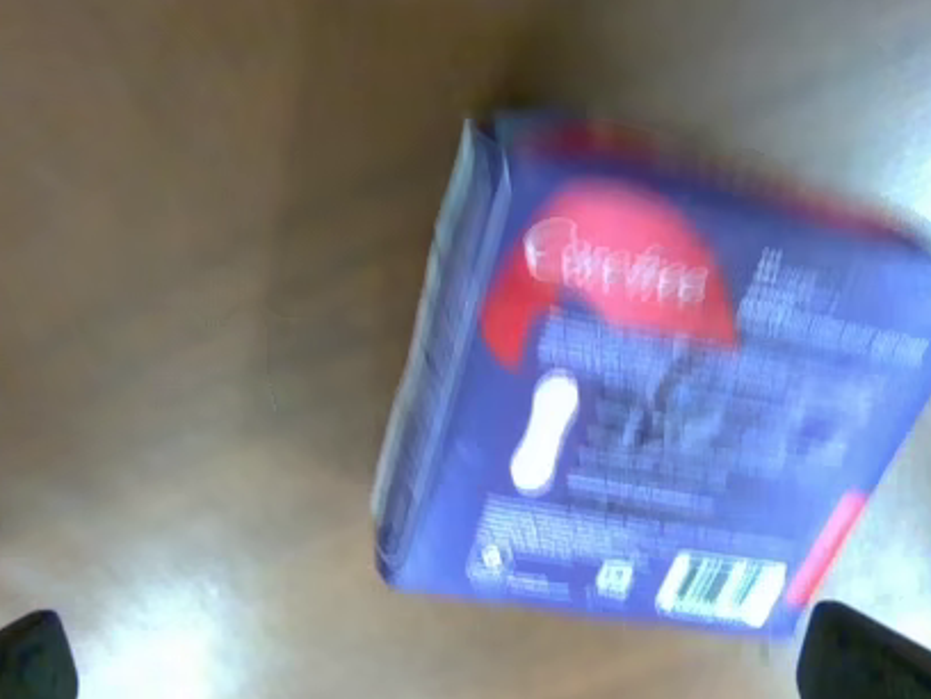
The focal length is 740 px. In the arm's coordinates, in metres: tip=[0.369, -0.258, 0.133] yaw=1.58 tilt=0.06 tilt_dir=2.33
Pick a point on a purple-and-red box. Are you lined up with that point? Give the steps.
Purple-and-red box: pixel (692, 327)
Where the gripper would land: (422, 376)
Offset right in the picture ≈ 0.061 m
Offset up in the picture ≈ 0.014 m
Picture right, in the arm's axes = (cos(yaw), sin(yaw)) = (cos(1.58), sin(1.58)) = (-0.009, 1.000)
Picture up, in the arm's axes = (-sin(yaw), cos(yaw)) = (-1.000, -0.009)
Move = offset right × picture right + offset up × picture up = 0.061 × (-0.009, 1.000) + 0.014 × (-1.000, -0.009) = (-0.015, 0.061) m
New position = tip + move = (0.369, -0.258) + (-0.015, 0.061) = (0.354, -0.197) m
Distance to move = √((-0.015)² + 0.061²) = 0.063 m
Lined up (within 0.02 m)? 0.063 ≥ 0.02, so no
